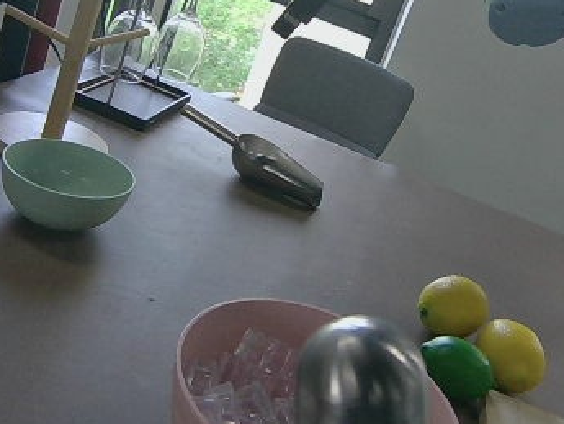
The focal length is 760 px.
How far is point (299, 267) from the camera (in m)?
0.873
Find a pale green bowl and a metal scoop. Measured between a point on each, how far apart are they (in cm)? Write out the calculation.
Pale green bowl: pixel (48, 172), depth: about 81.6 cm
Metal scoop: pixel (265, 167), depth: about 104.7 cm
Gap in the image plane: about 22.1 cm
Depth gap = 104.7 - 81.6 = 23.1 cm
Distance = sqrt(gap in the image plane^2 + depth gap^2) = sqrt(22.1^2 + 23.1^2) = 32.0 cm
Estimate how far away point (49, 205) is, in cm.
72.1
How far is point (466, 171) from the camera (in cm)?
244.0
